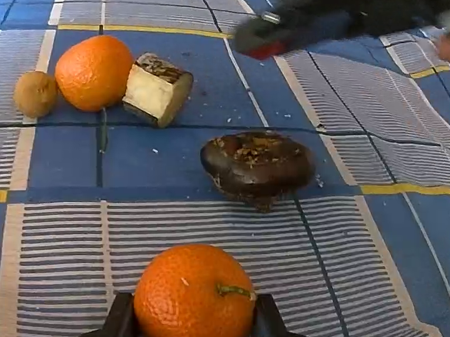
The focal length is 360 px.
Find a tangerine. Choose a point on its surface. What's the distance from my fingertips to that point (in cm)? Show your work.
Where the fingertips would meet: at (190, 302), depth ≈ 13.1 cm
Tangerine: at (193, 302), depth ≈ 10.3 cm
Forward = object depth - fingertip depth = 10.3 - 13.1 = -2.8 cm
Right of the fingertips ≈ 0.1 cm
Down from the fingertips ≈ -0.8 cm
Total distance = sqrt(forward^2 + right^2 + down^2) = sqrt((-2.8)^2 + 0.1^2 + (-0.8)^2) = 2.9 cm
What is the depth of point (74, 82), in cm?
16.2
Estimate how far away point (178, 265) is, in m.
0.111
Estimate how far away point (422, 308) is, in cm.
14.9
